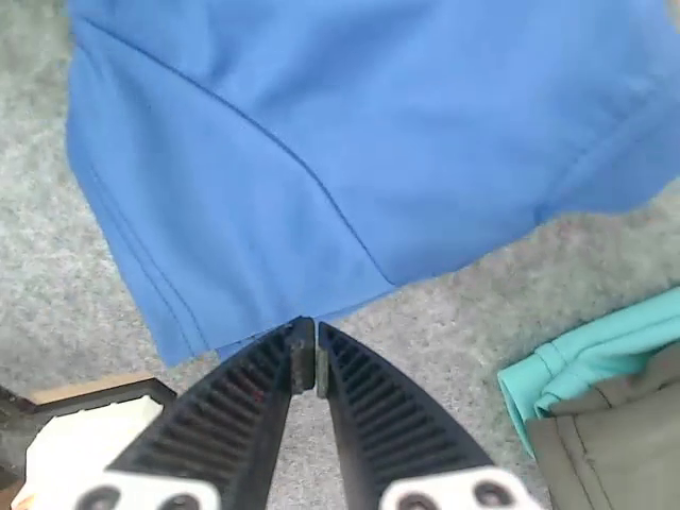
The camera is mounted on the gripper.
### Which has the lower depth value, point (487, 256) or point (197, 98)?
Point (197, 98).

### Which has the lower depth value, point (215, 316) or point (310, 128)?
Point (310, 128).

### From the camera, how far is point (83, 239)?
Approximately 190 mm.

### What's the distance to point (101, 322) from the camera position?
Approximately 205 mm.

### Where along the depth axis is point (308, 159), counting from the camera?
Approximately 179 mm.

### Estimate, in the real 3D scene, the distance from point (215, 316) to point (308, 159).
Approximately 79 mm.

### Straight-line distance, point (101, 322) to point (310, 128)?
Approximately 122 mm.

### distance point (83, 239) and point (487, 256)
Approximately 162 mm.

